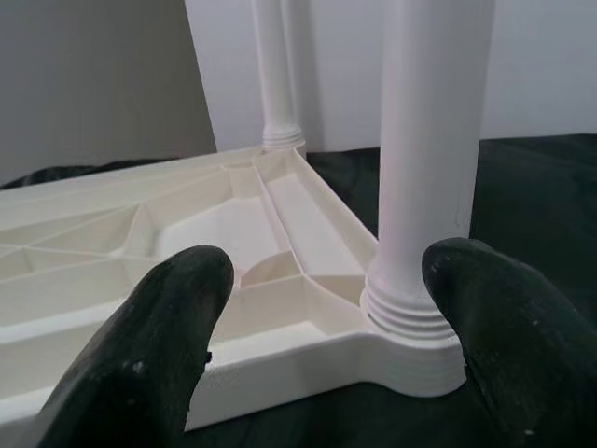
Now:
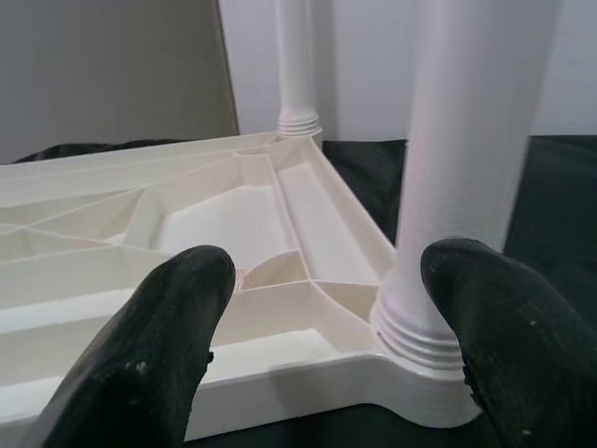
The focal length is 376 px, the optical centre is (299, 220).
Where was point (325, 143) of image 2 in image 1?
[308, 154]
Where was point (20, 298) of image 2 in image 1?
[27, 311]
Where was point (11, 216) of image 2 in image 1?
[9, 238]
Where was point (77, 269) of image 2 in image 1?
[81, 281]
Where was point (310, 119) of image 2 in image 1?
[293, 133]
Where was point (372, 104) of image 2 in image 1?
[352, 115]
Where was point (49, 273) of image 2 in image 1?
[54, 286]
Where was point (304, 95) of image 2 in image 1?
[287, 110]
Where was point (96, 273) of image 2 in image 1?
[99, 283]
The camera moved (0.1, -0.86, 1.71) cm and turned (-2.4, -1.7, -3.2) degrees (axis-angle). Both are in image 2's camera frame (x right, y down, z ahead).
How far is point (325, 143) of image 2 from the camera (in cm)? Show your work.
In image 1: (308, 154)
Lens distortion: small
Without the rotation = (308, 154) rotated by (2.4, 1.7, 3.2) degrees = (323, 138)
Shift in y = 138 − 143 = -5 px, too small to triangulate
Estimated depth ≈ 45.1 cm
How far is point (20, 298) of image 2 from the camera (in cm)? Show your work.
In image 1: (27, 311)
Lens distortion: small
Without the rotation = (27, 311) rotated by (2.4, 1.7, 3.2) degrees = (42, 278)
Shift in x = 42 − 20 = 22 px
Pixels from centre = 42 − 299 = -257 px
Depth = (focal length × move right − pixels from centre × move ahead) ÷ shift = (376 × 0.1 − (-257) × 1.71) ÷ 22 = (37.6 − (-439.47)) ÷ 22 = 477.07 ÷ 22 = 21.7 cm
